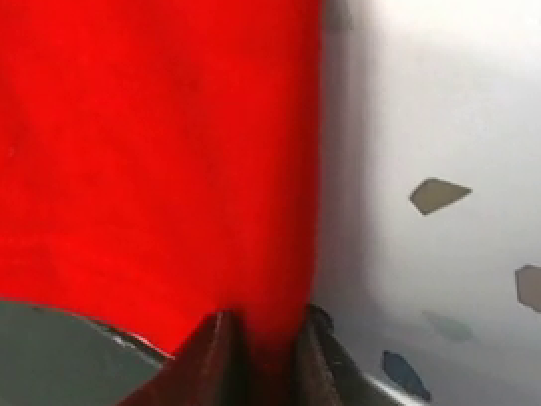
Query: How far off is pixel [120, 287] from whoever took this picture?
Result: 0.168 m
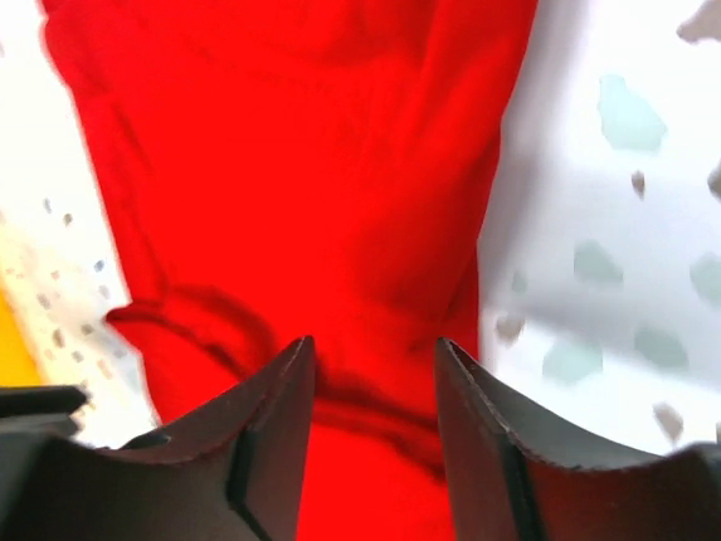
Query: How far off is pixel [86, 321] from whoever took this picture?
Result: 0.368 m
